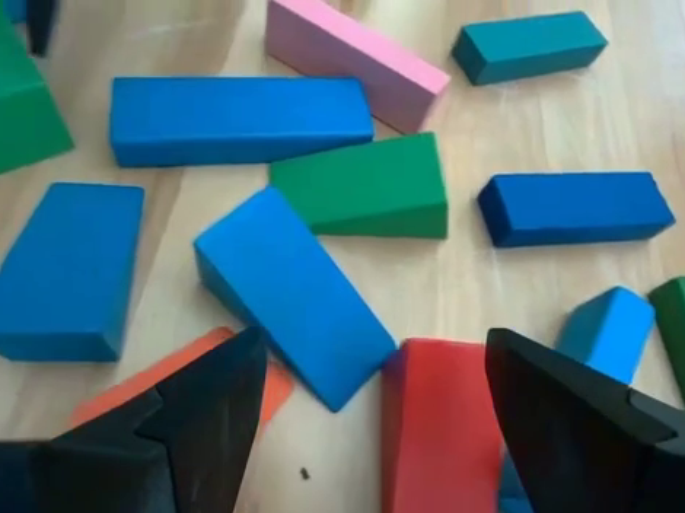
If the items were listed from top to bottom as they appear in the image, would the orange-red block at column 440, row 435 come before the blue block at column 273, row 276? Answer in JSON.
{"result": "no"}

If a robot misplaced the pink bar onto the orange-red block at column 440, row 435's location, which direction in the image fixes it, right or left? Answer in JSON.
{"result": "left"}

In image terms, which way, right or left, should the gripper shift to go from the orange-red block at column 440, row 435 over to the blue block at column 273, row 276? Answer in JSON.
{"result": "left"}

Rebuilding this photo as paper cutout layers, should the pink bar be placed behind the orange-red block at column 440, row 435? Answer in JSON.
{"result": "yes"}

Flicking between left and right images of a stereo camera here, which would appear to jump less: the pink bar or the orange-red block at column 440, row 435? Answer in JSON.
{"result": "the pink bar"}

